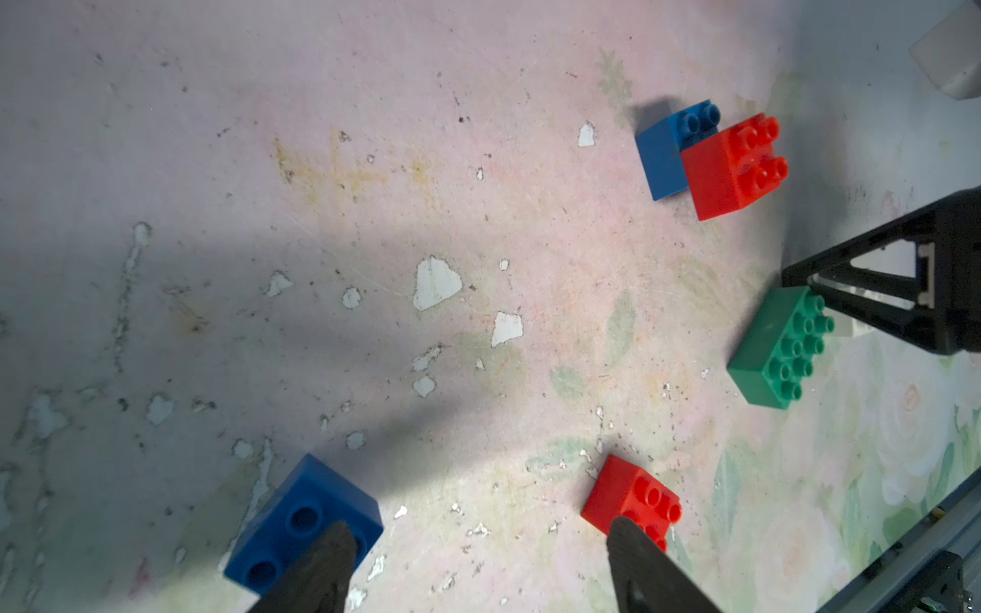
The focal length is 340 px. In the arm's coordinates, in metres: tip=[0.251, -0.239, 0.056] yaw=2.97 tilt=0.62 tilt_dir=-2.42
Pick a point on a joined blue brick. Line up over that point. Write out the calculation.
Joined blue brick: at (661, 160)
Going straight down, the gripper lands at: (435, 466)
Offset right in the picture ≈ 0.105 m
Offset up in the picture ≈ 0.124 m
Picture right, in the arm's axes = (cos(yaw), sin(yaw)) = (cos(2.97), sin(2.97)) = (-0.985, 0.171)
Picture up, in the arm's axes = (-sin(yaw), cos(yaw)) = (-0.171, -0.985)
Move = offset right × picture right + offset up × picture up = 0.105 × (-0.985, 0.171) + 0.124 × (-0.171, -0.985) = (-0.125, -0.104) m
Target = tip + move = (0.251, -0.239) + (-0.125, -0.104) = (0.126, -0.343) m
Length of the move = √((-0.125)² + (-0.104)²) = 0.163 m
Already lined up (within 0.02 m)? 0.163 ≥ 0.02, so no
